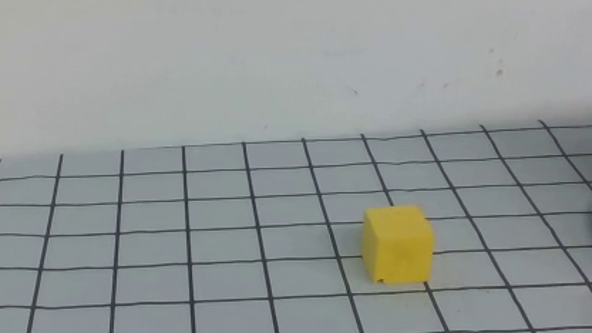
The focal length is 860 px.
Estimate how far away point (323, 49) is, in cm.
62.3
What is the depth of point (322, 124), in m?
0.659
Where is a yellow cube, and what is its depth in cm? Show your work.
Position in the image: (397, 236)
Edges: (398, 207), (398, 282)
Span in the image = 282 - 207 = 75 px
True span ≈ 4.4 cm
Depth = focal length · true span / span in the image = 860 · 4.4 / 75 = 50.5 cm
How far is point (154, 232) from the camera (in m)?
0.564
